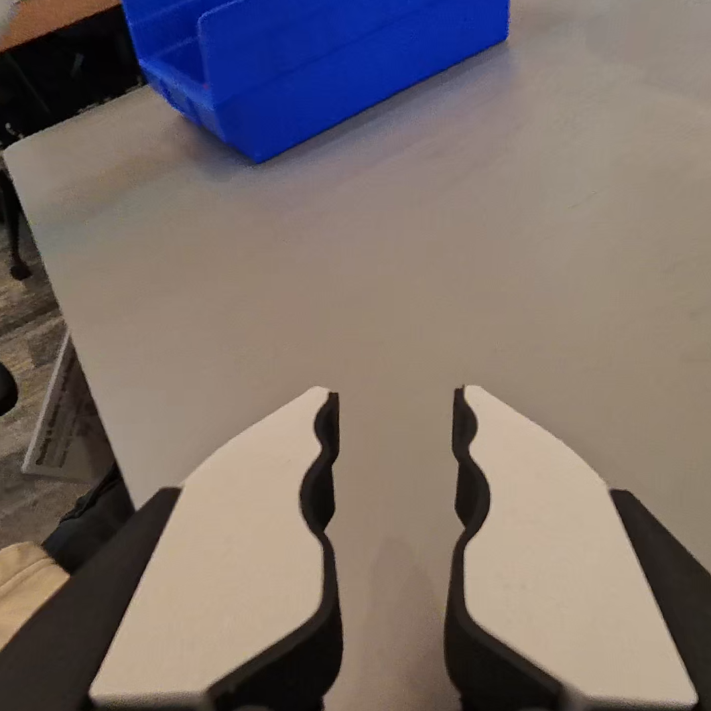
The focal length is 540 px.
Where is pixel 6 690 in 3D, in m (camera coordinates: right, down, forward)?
(-0.040, 0.039, 0.061)

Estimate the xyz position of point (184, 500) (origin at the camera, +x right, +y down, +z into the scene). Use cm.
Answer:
(-2.8, 2.5, 8.9)

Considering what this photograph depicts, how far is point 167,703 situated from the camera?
58 millimetres

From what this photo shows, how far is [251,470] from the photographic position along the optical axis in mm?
97

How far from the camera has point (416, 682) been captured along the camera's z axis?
0.156 m

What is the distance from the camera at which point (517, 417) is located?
0.110 m

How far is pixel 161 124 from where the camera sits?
1.972 feet

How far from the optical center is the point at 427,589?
0.178m

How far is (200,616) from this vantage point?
6.8 centimetres

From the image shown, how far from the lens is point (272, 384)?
0.277m

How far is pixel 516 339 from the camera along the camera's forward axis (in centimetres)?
25.5
